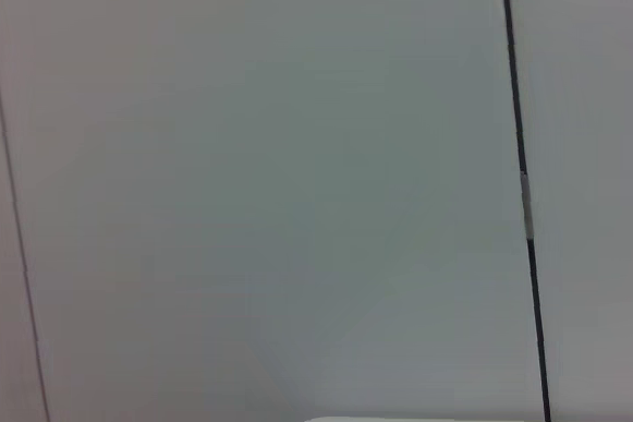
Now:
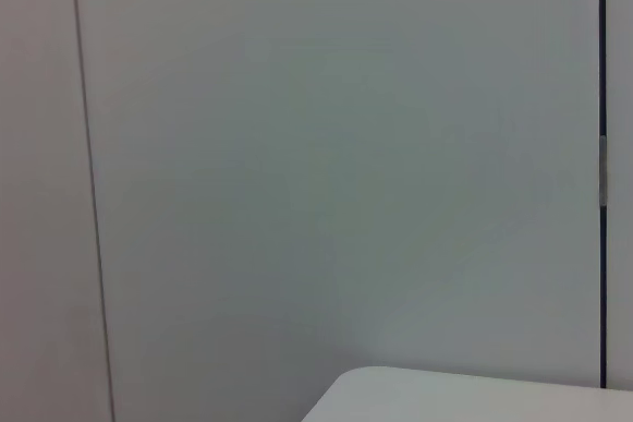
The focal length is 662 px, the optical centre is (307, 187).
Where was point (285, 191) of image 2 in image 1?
[221, 245]
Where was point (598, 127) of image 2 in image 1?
[518, 166]
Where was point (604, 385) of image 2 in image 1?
[549, 418]
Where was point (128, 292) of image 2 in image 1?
[65, 362]
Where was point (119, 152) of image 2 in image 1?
[47, 217]
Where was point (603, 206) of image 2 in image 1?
[529, 239]
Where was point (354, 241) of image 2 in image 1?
[293, 291]
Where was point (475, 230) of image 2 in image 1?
[411, 272]
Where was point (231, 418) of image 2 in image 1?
out of view
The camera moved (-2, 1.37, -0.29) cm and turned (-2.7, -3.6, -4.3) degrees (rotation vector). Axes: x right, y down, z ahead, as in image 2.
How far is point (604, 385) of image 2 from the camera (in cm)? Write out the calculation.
In image 1: (549, 418)
Lens distortion: small
With the camera's turn undone = (549, 418) rotated by (2.7, 3.6, 4.3) degrees = (576, 408)
Disparity in x = 576 - 604 = -28 px
Pixels from centre = 576 - 307 = 269 px
Depth = (focal length * move right - pixels from centre * move ahead) / disparity = (662 * (-2) - 269 * (-0.29)) / (-28) = (-1324 - (-78.01)) / (-28) = -1245.99 / (-28) = 44.5 cm
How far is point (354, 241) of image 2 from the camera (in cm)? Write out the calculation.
In image 1: (293, 291)
Lens distortion: small
With the camera's turn undone = (293, 291) rotated by (2.7, 3.6, 4.3) degrees = (328, 260)
Disparity in x = 328 - 354 = -26 px
Pixels from centre = 328 - 307 = 21 px
Depth = (focal length * move right - pixels from centre * move ahead) / disparity = (662 * (-2) - 21 * (-0.29)) / (-26) = (-1324 - (-6.09)) / (-26) = -1317.91 / (-26) = 50.7 cm
